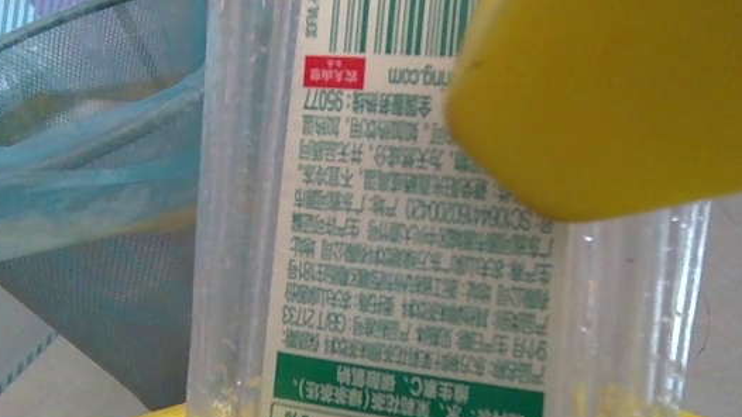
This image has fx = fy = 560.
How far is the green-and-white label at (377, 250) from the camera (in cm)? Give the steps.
True span ≈ 3.2 cm
Endpoints: (277, 244), (556, 262)
Span in pixels = √((556 - 277)² + (262 - 244)²) = 280 px
Distance from the camera = focal length × true span / span in pixels = 560 × 3.2 / 280 = 6.4 cm
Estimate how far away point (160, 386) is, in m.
0.401
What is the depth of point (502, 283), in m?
0.060
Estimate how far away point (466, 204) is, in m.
0.061
